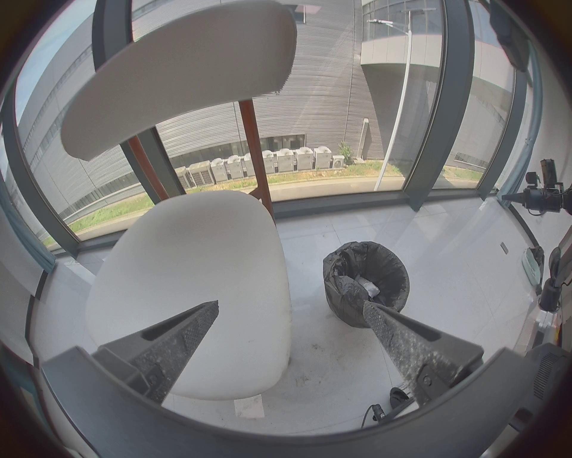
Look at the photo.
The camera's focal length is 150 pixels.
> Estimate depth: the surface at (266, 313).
About 16.9 cm.
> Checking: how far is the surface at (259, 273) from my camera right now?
About 20.2 cm.
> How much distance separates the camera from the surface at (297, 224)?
About 84.2 cm.
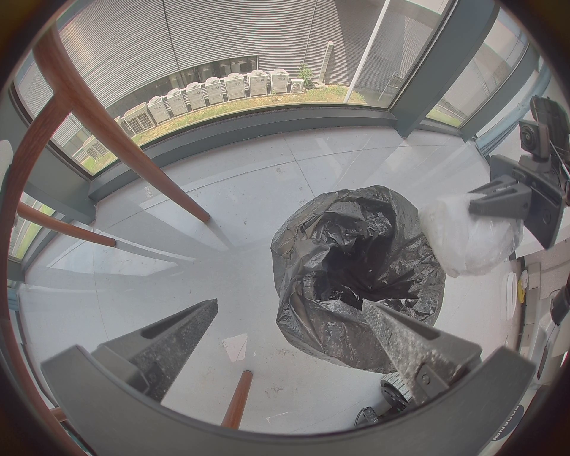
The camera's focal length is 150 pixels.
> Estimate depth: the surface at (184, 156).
About 44.0 cm.
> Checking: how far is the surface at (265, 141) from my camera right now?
About 49.4 cm.
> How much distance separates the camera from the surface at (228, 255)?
About 37.3 cm.
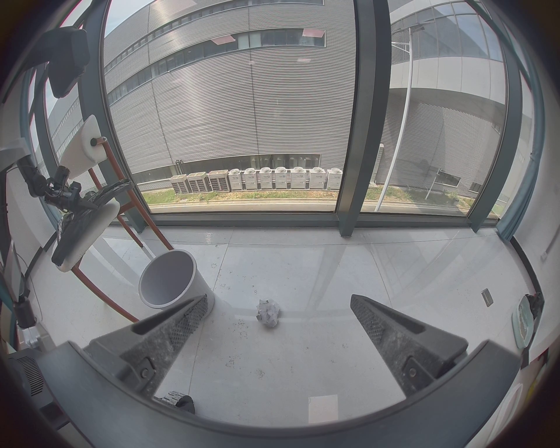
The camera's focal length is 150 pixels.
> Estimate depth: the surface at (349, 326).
About 48.8 cm.
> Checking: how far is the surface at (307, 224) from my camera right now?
About 90.8 cm.
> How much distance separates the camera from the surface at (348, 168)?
About 70.5 cm.
